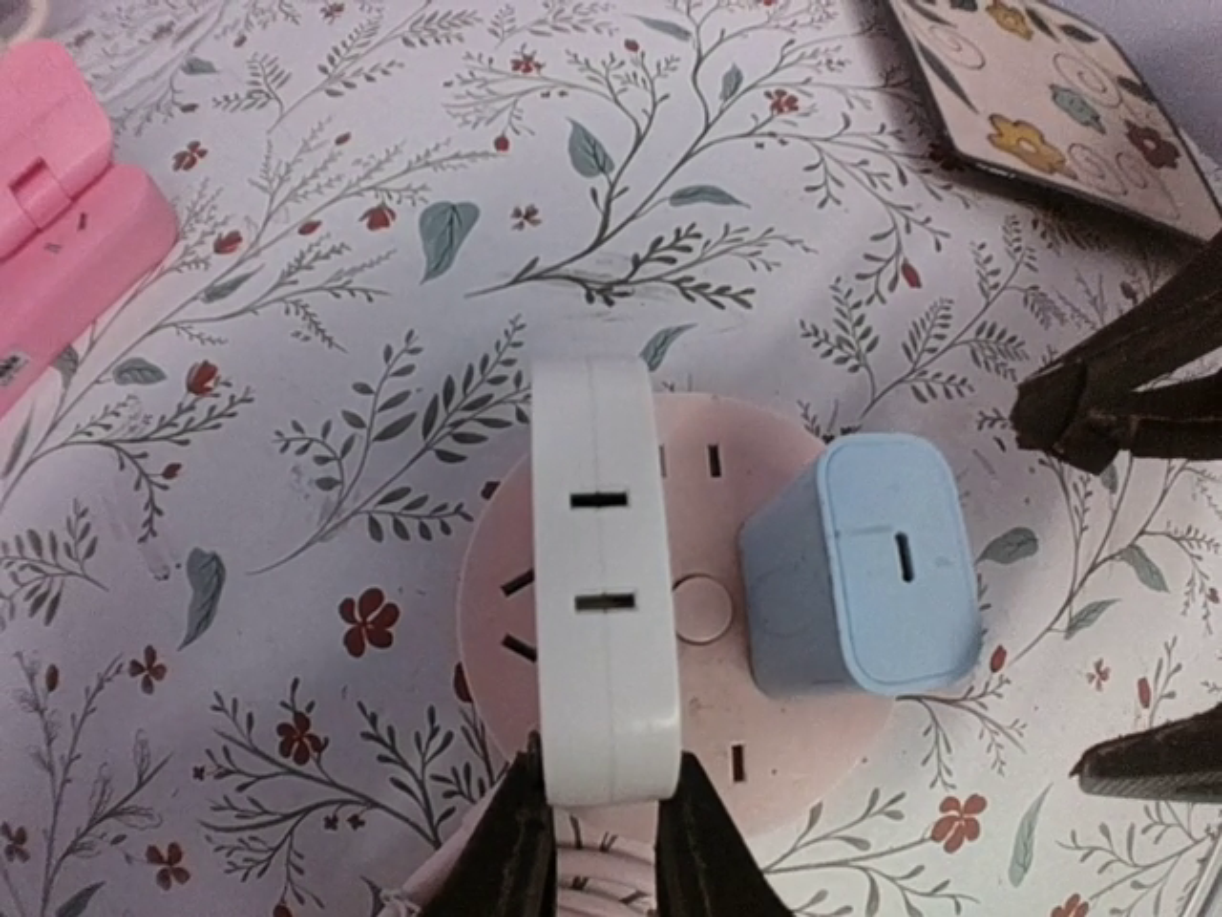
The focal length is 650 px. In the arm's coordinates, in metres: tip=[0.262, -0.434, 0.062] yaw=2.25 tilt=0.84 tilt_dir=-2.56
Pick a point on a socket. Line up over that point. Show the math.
Socket: pixel (774, 755)
Spot straight below the gripper: (607, 779)
Gap right in the image ≈ 0.037 m
Gap up in the image ≈ 0.000 m
Image right, in the arm's axes = (cos(yaw), sin(yaw)) = (cos(2.25), sin(2.25)) = (-0.628, 0.778)
Image up, in the arm's axes = (-sin(yaw), cos(yaw)) = (-0.778, -0.628)
Move = gap right × image right + gap up × image up = 0.037 × (-0.628, 0.778) + 0.000 × (-0.778, -0.628) = (-0.023, 0.029) m
Goal = tip + move = (0.262, -0.434) + (-0.023, 0.029) = (0.239, -0.405) m
Distance to move = √((-0.023)² + 0.029²) = 0.037 m
Lined up to begin with (within 0.02 m)? 0.037 ≥ 0.02, so no
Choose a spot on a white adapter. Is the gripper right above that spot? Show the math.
White adapter: pixel (604, 610)
Spot straight below the gripper: (607, 779)
Gap right in the image ≈ -0.003 m
Gap up in the image ≈ 0.023 m
Image right, in the arm's axes = (cos(yaw), sin(yaw)) = (cos(2.25), sin(2.25)) = (-0.628, 0.778)
Image up, in the arm's axes = (-sin(yaw), cos(yaw)) = (-0.778, -0.628)
Move = gap right × image right + gap up × image up = -0.003 × (-0.628, 0.778) + 0.023 × (-0.778, -0.628) = (-0.016, -0.017) m
Goal = tip + move = (0.262, -0.434) + (-0.016, -0.017) = (0.246, -0.451) m
Distance to move = √((-0.016)² + (-0.017)²) = 0.023 m
Lined up (within 0.02 m)? 0.023 ≥ 0.02, so no
